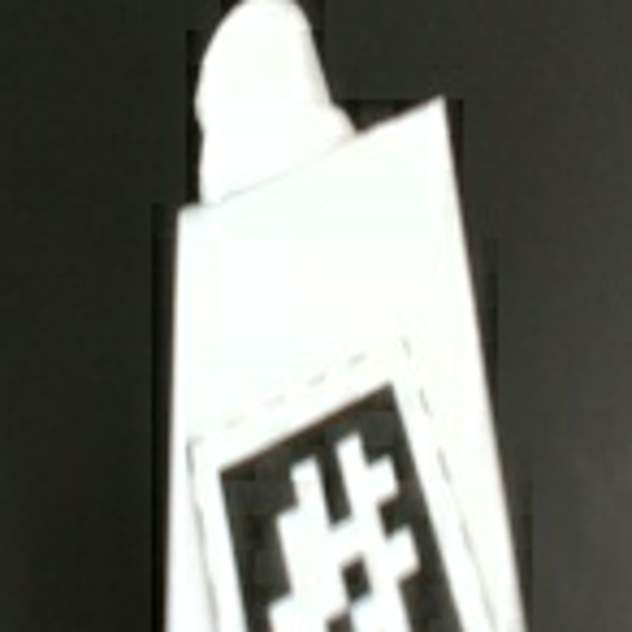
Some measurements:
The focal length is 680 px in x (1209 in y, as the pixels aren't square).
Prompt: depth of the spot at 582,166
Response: ~0.185 m.

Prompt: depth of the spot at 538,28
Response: ~0.199 m.

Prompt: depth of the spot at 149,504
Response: ~0.146 m.

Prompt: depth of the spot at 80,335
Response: ~0.157 m.

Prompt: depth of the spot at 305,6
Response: ~0.194 m.

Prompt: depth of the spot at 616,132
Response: ~0.189 m.

